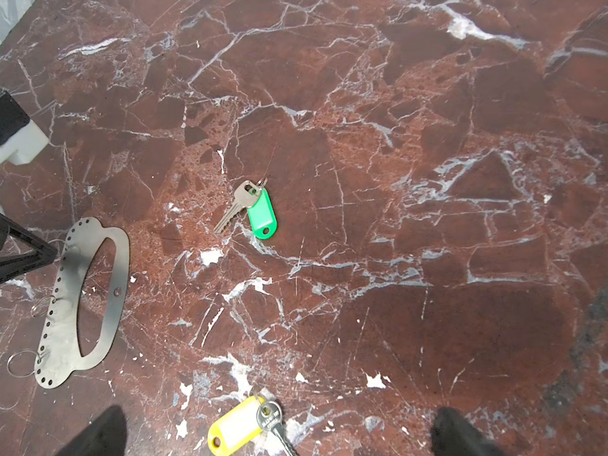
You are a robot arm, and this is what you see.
**Question:** Lateral offset direction of the yellow tag at (231, 432) relative to the TCP: left or right?
**Answer:** Should be left.

**Question:** How far do the arm's fingertips sit from the green tag at (263, 221)? A rough figure will do.
**Answer:** Around 188 mm, I'd say.

**Question:** With 200 mm more along my pointing direction, would I still be short of the yellow tag at (231, 432)? Yes or no?
**Answer:** No.

**Question:** Which way in the onboard image, up or down, gets the tool pointing at the yellow tag at (231, 432)?
**Answer:** Down, in its own frame.

